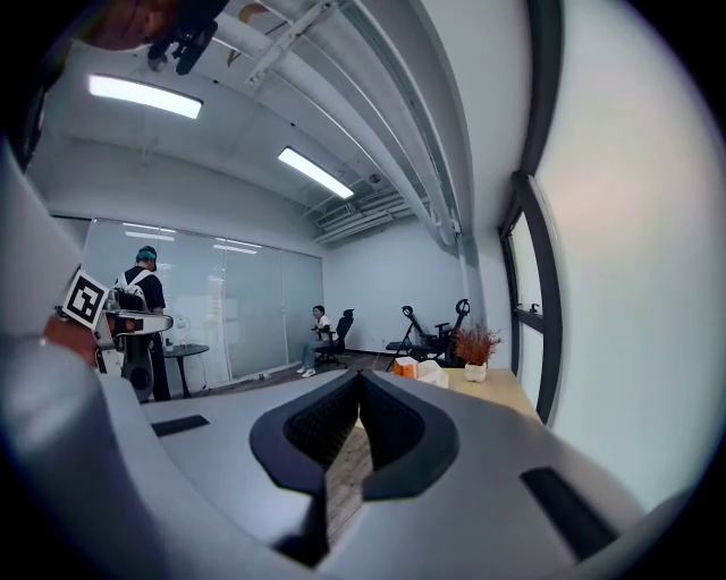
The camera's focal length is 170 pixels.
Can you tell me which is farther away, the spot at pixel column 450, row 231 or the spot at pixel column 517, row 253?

The spot at pixel column 450, row 231

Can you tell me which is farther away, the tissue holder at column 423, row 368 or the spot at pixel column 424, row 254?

The spot at pixel column 424, row 254

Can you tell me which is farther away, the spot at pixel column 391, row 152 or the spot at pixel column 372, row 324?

The spot at pixel column 372, row 324

